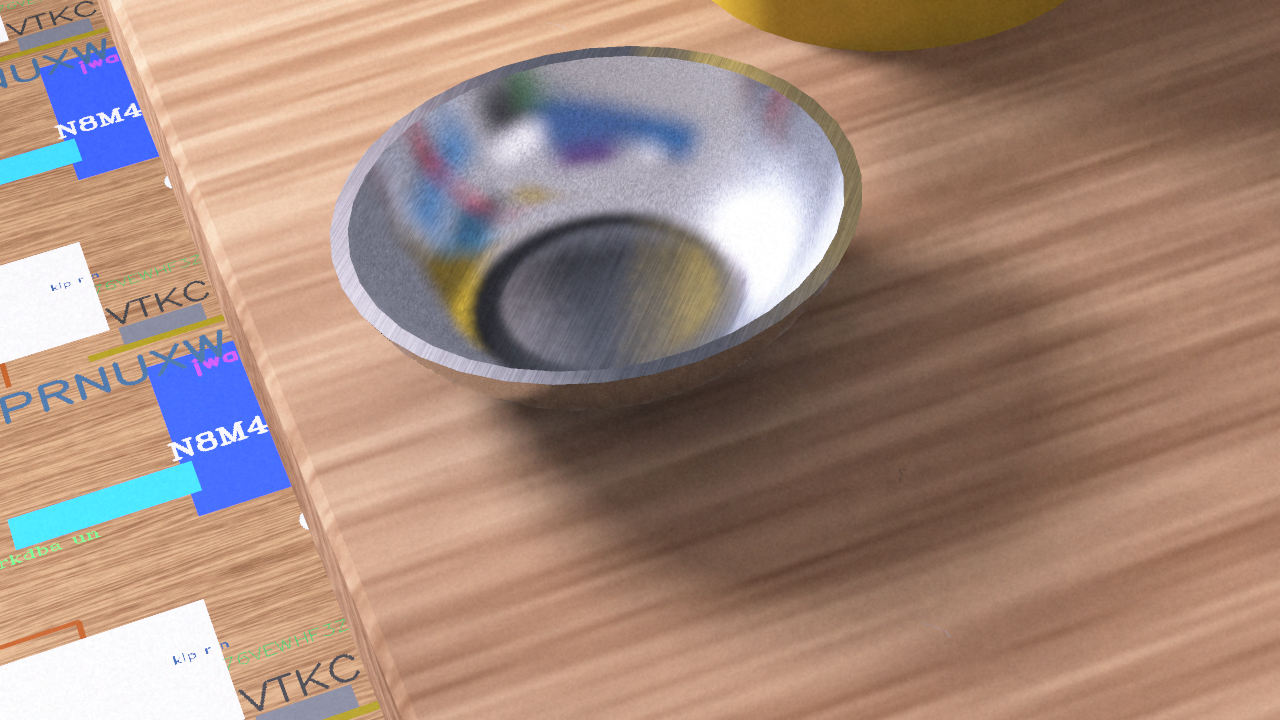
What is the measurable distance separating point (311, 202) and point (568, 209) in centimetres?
5.1

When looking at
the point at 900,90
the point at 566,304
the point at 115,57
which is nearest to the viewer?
the point at 566,304

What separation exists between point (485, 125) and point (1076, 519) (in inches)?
5.14

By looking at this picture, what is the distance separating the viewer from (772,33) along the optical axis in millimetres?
533

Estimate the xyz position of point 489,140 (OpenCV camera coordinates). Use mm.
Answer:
(-27, -39, 491)

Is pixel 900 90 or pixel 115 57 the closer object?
pixel 900 90

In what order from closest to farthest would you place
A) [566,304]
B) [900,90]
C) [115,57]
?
[566,304] < [900,90] < [115,57]

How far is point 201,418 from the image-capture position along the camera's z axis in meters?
1.56

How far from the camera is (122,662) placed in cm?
142.9

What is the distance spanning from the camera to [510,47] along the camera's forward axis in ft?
1.77

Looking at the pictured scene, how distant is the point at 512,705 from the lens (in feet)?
1.35

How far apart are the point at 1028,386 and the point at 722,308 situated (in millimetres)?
54

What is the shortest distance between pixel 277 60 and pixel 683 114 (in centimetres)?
9.6

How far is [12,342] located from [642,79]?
1197mm

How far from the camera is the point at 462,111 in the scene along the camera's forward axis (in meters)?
0.49

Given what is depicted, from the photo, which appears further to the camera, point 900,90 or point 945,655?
point 900,90

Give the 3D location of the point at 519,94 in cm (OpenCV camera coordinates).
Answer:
(-2.1, -4.7, 49.1)

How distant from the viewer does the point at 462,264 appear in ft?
1.58

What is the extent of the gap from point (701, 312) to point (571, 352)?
23 mm

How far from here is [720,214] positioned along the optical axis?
48.5 cm

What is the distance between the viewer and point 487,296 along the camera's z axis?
0.48 meters

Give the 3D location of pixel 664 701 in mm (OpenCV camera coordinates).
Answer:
(4, 50, 410)

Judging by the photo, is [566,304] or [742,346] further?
[566,304]
